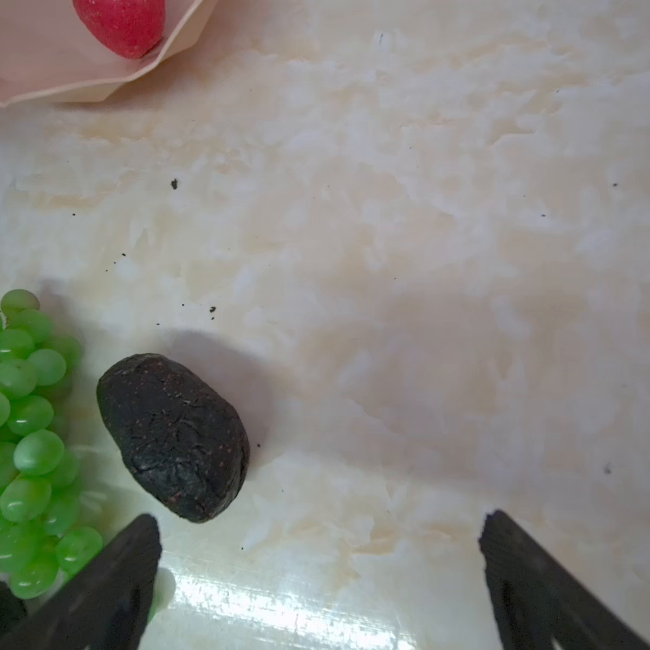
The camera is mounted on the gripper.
Taking image rows numbered from the bottom, is the row of the apple @ column 127, row 23 minus the row of the avocado @ column 174, row 427 negative or positive?
a: positive
b: negative
=> a
Picture a shutter sliding down over the image from the top. Which gets covered first: the apple @ column 127, row 23 or the avocado @ column 174, row 427?
a: the avocado
b: the apple
=> b
Suppose the planner flips the frame vertically. Which side, right or left, holds the avocado @ column 174, row 427?
a: right
b: left
=> b
Sharing only one half of the picture, left or right, which half would mostly leave out the apple @ column 127, row 23?
a: left
b: right
=> b
